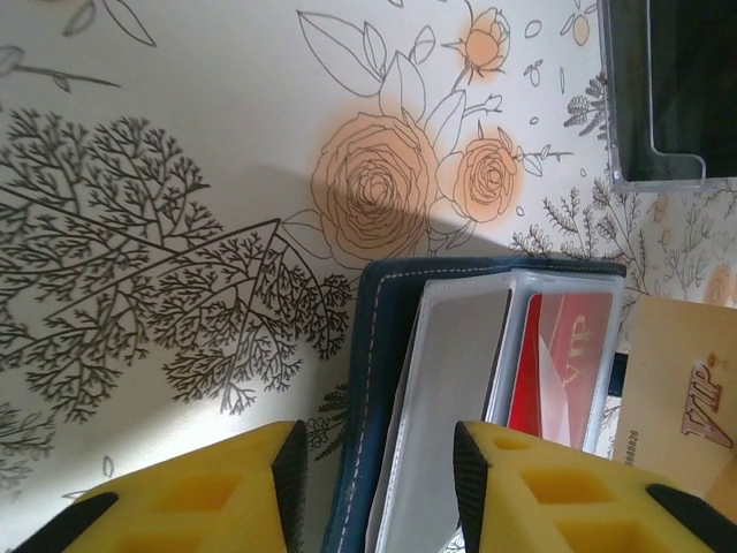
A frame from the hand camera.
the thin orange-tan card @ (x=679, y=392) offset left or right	right: 4.5 inches
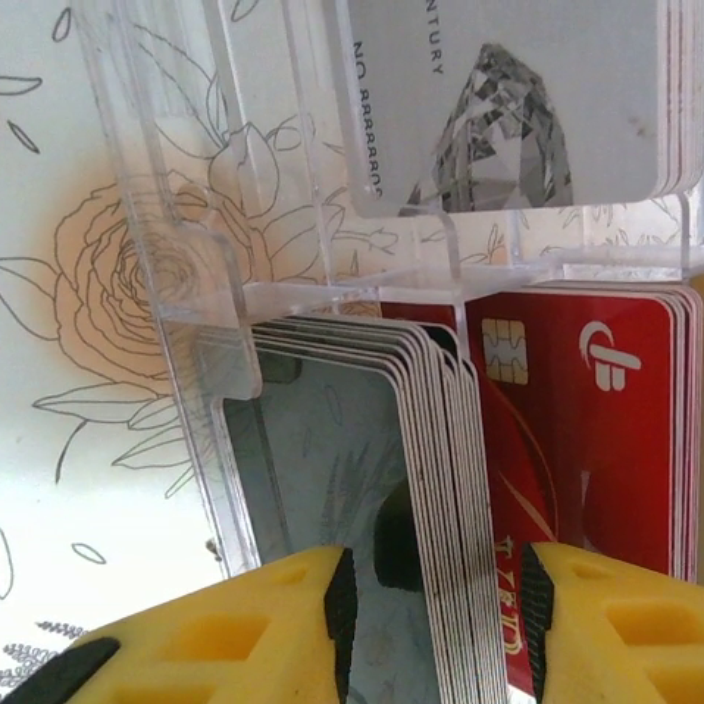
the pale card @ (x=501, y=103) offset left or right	right: 0.3 inches
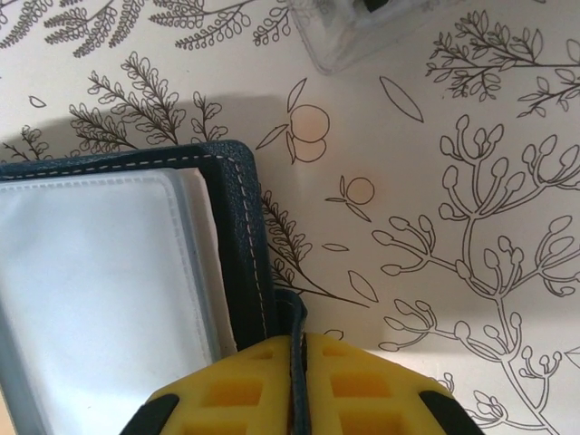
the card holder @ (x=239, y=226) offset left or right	left: 0.5 inches
